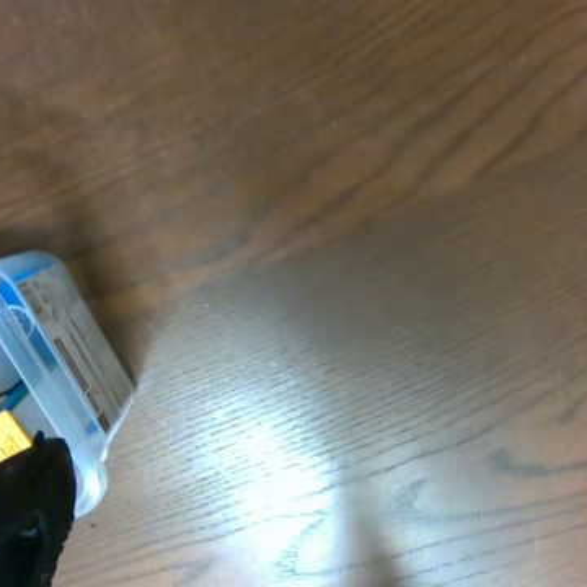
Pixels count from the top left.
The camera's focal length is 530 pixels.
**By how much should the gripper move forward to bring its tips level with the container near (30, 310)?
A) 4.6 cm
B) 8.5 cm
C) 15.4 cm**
C

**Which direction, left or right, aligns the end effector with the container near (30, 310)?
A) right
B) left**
B

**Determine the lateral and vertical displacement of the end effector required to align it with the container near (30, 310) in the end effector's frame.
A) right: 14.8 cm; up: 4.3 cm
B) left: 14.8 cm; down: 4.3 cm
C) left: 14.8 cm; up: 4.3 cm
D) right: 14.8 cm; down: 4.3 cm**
B

